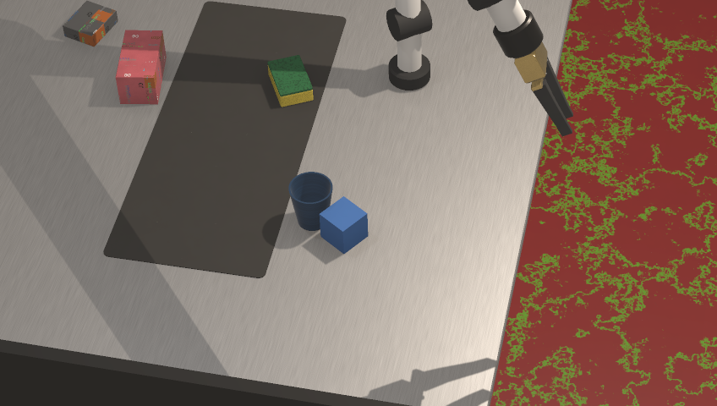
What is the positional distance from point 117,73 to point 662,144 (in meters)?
1.415

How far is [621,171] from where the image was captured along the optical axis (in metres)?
3.897

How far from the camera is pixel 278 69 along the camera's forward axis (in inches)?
124.83

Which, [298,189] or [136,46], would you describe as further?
[136,46]

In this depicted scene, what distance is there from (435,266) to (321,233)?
20.6 cm

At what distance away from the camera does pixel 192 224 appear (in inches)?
116.40

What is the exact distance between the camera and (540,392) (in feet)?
11.417

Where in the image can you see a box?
(90, 23)

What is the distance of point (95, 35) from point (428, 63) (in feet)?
2.108

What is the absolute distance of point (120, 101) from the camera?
3165 millimetres

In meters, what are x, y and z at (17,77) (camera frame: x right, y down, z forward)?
(-0.644, -0.237, 3.227)

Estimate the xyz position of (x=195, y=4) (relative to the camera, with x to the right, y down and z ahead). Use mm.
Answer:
(-320, -389, 3357)

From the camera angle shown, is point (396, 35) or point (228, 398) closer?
point (228, 398)

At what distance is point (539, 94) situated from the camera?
2.520 metres

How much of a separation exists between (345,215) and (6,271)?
0.583m

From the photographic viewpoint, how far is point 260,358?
2757 millimetres

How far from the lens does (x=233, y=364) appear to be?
108.26 inches

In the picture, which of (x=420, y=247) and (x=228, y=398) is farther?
(x=420, y=247)
